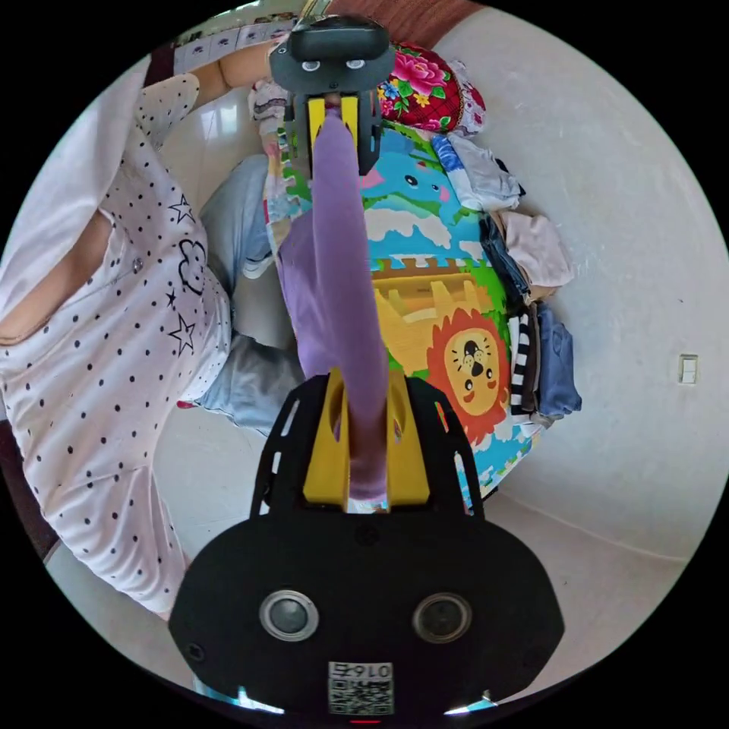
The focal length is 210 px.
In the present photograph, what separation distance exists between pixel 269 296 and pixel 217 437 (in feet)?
2.896

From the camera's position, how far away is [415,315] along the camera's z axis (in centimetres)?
55.5

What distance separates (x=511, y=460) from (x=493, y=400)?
1.016ft

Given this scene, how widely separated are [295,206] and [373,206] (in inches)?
8.67

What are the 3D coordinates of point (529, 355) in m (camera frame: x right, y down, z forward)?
(0.608, -0.056, 0.640)

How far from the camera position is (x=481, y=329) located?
0.649 meters

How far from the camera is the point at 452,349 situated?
0.596 m

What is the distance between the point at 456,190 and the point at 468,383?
2.477 feet

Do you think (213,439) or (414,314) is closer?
(414,314)

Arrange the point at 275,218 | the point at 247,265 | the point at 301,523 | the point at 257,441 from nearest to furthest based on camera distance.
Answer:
the point at 301,523 → the point at 275,218 → the point at 247,265 → the point at 257,441

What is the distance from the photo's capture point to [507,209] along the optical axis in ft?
2.212

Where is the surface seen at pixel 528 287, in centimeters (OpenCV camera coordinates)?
(60.0, -30.1, 60.0)

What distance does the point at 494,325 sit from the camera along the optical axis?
67.9 centimetres

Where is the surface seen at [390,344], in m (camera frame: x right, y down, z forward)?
(0.070, -0.067, 0.526)

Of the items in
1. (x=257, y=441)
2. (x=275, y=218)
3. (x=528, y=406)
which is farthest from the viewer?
(x=257, y=441)

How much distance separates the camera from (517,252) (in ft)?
1.879

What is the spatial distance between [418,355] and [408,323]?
0.086 metres

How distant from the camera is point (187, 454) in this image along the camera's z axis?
1.003 metres

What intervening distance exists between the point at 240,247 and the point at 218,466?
48.07 inches

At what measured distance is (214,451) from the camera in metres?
1.071

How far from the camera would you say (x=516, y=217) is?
581 mm

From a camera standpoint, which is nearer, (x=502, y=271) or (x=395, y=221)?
(x=395, y=221)
